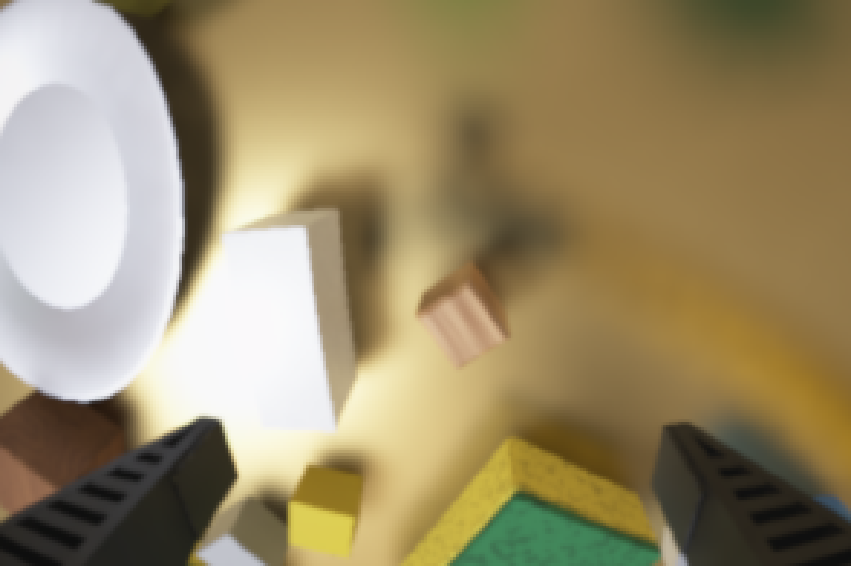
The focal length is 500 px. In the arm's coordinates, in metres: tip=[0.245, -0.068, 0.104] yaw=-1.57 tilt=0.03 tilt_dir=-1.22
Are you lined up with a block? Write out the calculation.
Block: pixel (463, 316)
Spot straight below the gripper: (448, 342)
Error right in the image ≈ 0.005 m
Error up in the image ≈ 0.009 m
Image right, in the arm's axes = (cos(yaw), sin(yaw)) = (cos(-1.57), sin(-1.57)) = (0.001, -1.000)
Image up, in the arm's axes = (-sin(yaw), cos(yaw)) = (1.000, 0.001)
Move = error right × image right + error up × image up = 0.005 × (0.001, -1.000) + 0.009 × (1.000, 0.001) = (0.009, -0.005) m
Target = tip + move = (0.245, -0.068) + (0.009, -0.005) = (0.254, -0.073) m
Length of the move = √(0.009² + (-0.005)²) = 0.010 m
Lined up (within 0.02 m)? 0.010 < 0.02, so yes
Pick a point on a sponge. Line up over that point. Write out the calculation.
Sponge: pixel (517, 564)
Spot straight below the gripper: (448, 342)
Error right in the image ≈ 0.023 m
Error up in the image ≈ -0.088 m
Image right, in the arm's axes = (cos(yaw), sin(yaw)) = (cos(-1.57), sin(-1.57)) = (0.001, -1.000)
Image up, in the arm's axes = (-sin(yaw), cos(yaw)) = (1.000, 0.001)
Move = error right × image right + error up × image up = 0.023 × (0.001, -1.000) + (-0.088) × (1.000, 0.001) = (-0.088, -0.023) m
Target = tip + move = (0.245, -0.068) + (-0.088, -0.023) = (0.157, -0.091) m
Length of the move = √((-0.088)² + (-0.023)²) = 0.091 m
Already lined up (within 0.02 m)? 0.091 ≥ 0.02, so no
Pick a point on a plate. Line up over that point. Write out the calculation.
Plate: pixel (59, 194)
Spot straight below the gripper: (448, 342)
Error right in the image ≈ -0.172 m
Error up in the image ≈ 0.053 m
Image right, in the arm's axes = (cos(yaw), sin(yaw)) = (cos(-1.57), sin(-1.57)) = (0.001, -1.000)
Image up, in the arm's axes = (-sin(yaw), cos(yaw)) = (1.000, 0.001)
Move = error right × image right + error up × image up = -0.172 × (0.001, -1.000) + 0.053 × (1.000, 0.001) = (0.053, 0.172) m
Target = tip + move = (0.245, -0.068) + (0.053, 0.172) = (0.298, 0.104) m
Length of the move = √(0.053² + 0.172²) = 0.180 m
Already lined up (within 0.02 m)? 0.180 ≥ 0.02, so no
